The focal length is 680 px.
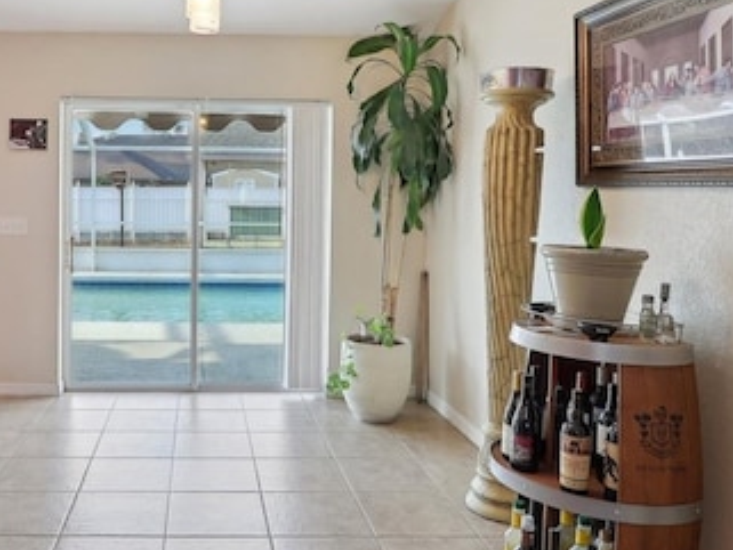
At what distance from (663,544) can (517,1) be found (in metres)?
2.34

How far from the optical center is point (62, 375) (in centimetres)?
423

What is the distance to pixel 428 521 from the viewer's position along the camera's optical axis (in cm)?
285

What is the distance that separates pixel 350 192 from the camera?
4.46 meters

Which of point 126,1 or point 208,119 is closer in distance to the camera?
point 126,1

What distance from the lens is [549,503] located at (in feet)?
6.89

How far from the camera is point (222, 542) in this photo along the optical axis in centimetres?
250

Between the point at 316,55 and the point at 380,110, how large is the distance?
637 millimetres

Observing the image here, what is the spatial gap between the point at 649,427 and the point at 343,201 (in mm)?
2729

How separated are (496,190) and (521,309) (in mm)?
465

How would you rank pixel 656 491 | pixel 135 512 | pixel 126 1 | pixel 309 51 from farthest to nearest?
pixel 309 51 > pixel 126 1 > pixel 135 512 > pixel 656 491

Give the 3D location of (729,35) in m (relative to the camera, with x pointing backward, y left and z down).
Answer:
(-2.09, -0.98, -0.68)

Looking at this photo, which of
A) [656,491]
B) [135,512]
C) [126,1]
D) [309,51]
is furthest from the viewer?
[309,51]

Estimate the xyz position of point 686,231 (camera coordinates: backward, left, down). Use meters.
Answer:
(-2.30, -0.94, -0.14)

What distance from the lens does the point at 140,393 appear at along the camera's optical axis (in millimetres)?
4326

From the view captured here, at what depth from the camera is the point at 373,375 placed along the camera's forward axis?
3.98m

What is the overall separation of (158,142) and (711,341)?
3.42 m

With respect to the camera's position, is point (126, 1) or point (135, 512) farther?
point (126, 1)

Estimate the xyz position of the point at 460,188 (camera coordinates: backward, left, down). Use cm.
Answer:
(-401, -50, -50)

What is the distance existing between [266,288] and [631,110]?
7.32m

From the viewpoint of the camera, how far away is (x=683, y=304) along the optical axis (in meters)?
2.33

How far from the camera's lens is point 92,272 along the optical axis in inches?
176

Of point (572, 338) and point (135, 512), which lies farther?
point (135, 512)
